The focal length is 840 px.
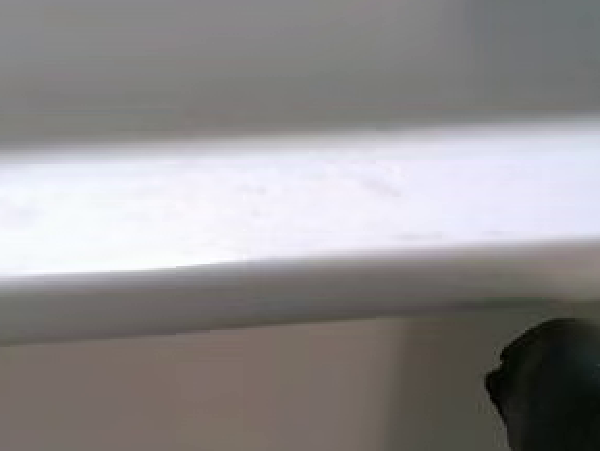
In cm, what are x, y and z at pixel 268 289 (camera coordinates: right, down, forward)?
(-0.4, 0.7, 9.3)

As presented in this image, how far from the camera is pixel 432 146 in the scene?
117 millimetres

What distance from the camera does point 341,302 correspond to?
0.314 feet

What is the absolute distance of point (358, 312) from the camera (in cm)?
9.7

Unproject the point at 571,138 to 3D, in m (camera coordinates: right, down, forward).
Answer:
(0.035, -0.011, 0.121)

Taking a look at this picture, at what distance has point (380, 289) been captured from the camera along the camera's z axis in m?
0.096

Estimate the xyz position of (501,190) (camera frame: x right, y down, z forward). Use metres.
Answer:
(0.024, -0.004, 0.108)

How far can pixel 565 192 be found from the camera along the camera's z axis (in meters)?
0.109

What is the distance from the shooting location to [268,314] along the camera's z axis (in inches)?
3.70

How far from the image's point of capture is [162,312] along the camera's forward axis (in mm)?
91

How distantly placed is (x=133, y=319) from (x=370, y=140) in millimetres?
37

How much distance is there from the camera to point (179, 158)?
10.9 centimetres

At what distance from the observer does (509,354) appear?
0.110m
